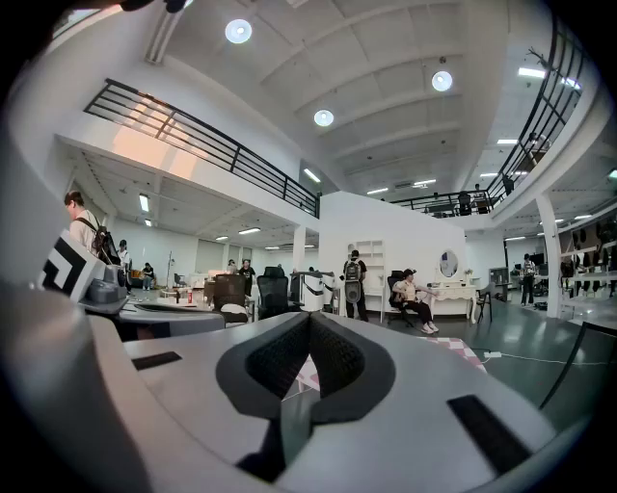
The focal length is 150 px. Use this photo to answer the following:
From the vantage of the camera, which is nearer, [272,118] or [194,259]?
[272,118]

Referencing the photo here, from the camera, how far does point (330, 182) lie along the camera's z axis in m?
6.948

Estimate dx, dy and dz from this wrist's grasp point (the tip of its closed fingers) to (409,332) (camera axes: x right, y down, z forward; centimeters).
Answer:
(173.2, 153.7, 189.7)

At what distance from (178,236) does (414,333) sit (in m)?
8.629

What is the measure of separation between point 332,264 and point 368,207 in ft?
6.306

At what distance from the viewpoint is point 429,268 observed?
8.945ft

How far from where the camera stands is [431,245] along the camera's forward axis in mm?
2802

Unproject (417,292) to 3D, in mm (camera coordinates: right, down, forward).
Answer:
(2249, 1063, 2547)

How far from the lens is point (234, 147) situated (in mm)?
2782

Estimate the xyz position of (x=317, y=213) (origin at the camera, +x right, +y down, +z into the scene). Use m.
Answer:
(0.279, -0.997, 5.116)

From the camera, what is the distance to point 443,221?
2725 millimetres

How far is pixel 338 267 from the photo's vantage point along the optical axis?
4.023 metres

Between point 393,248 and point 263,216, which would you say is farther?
point 263,216

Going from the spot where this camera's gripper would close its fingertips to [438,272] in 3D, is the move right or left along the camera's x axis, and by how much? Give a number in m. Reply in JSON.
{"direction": "right", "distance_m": 2.860}

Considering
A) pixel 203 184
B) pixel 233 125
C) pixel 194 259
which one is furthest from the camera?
pixel 194 259

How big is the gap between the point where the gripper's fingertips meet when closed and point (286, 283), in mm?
2281

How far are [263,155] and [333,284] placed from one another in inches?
155.93

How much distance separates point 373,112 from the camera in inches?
146.81

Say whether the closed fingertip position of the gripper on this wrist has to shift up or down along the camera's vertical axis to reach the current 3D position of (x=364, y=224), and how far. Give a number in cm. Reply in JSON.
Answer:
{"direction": "up", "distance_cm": 50.2}

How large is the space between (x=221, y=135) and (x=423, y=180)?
8.542m

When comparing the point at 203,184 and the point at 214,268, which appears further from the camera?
the point at 214,268

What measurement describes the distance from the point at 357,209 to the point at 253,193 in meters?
2.814

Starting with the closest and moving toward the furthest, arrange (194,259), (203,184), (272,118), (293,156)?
(203,184) → (272,118) → (293,156) → (194,259)

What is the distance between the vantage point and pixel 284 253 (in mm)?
7964

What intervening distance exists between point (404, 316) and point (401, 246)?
62.21 inches

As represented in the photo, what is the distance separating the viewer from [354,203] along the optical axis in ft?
13.610

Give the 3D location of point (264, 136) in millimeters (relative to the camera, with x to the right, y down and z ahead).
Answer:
(-1291, -3012, 3560)
